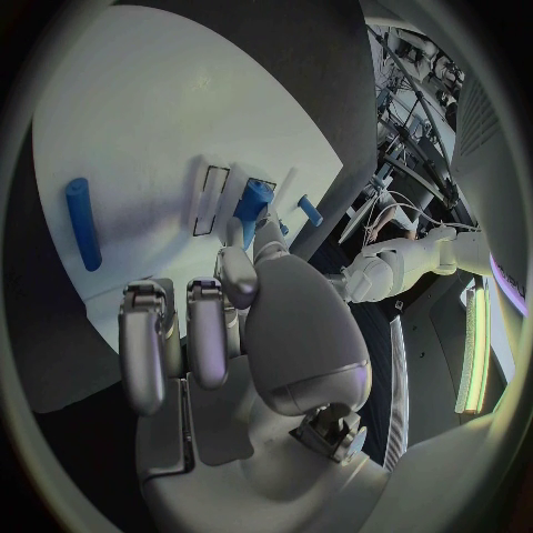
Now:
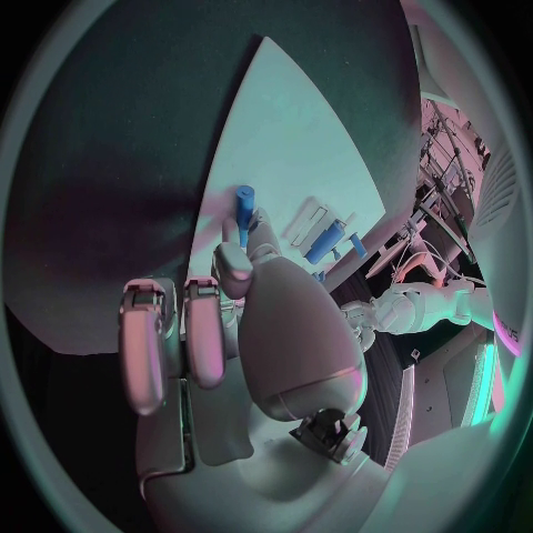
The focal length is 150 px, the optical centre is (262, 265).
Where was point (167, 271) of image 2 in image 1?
[70, 312]
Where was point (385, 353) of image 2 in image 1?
[370, 312]
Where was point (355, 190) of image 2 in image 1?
[284, 134]
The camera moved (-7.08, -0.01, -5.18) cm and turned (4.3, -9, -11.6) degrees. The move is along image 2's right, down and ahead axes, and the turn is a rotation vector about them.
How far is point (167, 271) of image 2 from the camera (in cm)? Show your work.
Match in image 1: (70, 312)
Lens distortion: too large to triangulate
Depth ≈ 14.5 cm
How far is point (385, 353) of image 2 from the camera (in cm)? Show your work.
Match in image 1: (370, 312)
Lens distortion: too large to triangulate
Depth ≈ 158.8 cm
